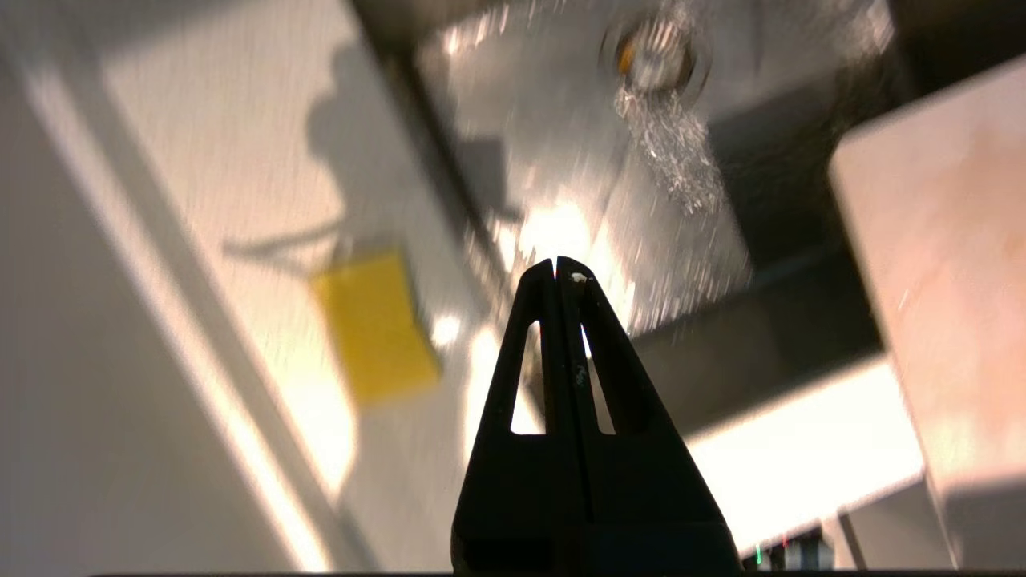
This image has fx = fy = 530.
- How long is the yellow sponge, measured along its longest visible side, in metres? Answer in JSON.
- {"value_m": 0.09}
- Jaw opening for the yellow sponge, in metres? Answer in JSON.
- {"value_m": 0.05}
